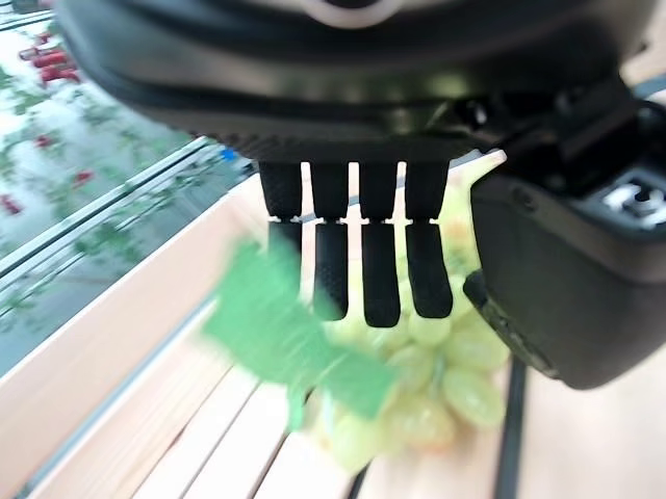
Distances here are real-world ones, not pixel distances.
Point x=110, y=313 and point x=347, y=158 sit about 27cm from each other.
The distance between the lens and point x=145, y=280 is 28cm.
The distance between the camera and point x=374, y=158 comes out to 8cm.
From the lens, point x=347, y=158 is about 8cm away.
